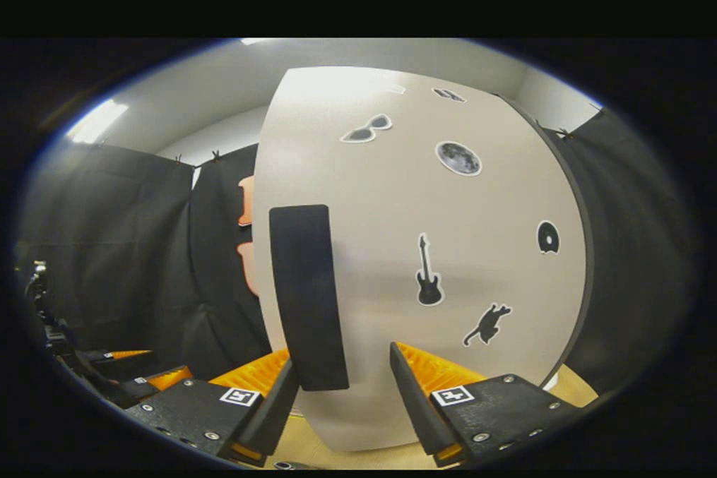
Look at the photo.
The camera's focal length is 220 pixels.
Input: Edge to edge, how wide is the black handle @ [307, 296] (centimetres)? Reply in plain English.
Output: The breadth of the black handle @ [307, 296] is about 3.2 cm.
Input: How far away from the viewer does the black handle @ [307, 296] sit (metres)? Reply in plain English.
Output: The estimated depth of the black handle @ [307, 296] from the camera is 0.116 m.
